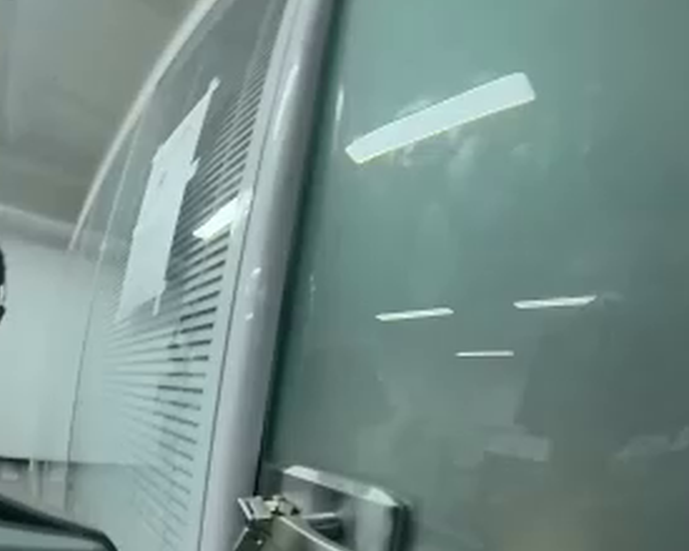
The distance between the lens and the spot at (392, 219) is 33 centimeters.
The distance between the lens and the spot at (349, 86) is 45 centimeters.
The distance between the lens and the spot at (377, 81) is 41 centimeters.
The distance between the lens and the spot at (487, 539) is 18 centimeters.
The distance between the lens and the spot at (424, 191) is 32 centimeters.
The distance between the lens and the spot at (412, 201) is 32 centimeters.
